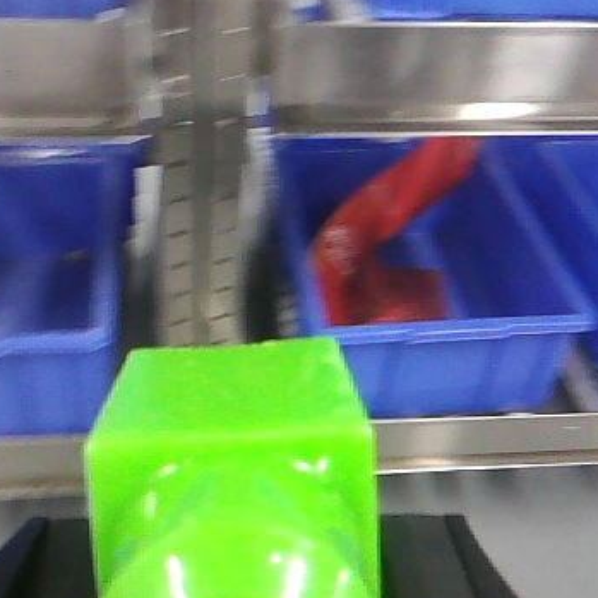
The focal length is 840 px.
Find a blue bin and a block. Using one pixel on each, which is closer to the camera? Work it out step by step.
Blue bin: at (456, 364), depth ≈ 99.3 cm
Block: at (225, 473), depth ≈ 9.5 cm
Depths: 9.5 < 99.3
Closer: block
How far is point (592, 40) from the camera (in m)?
0.684
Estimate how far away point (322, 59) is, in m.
0.757
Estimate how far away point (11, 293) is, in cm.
133.7
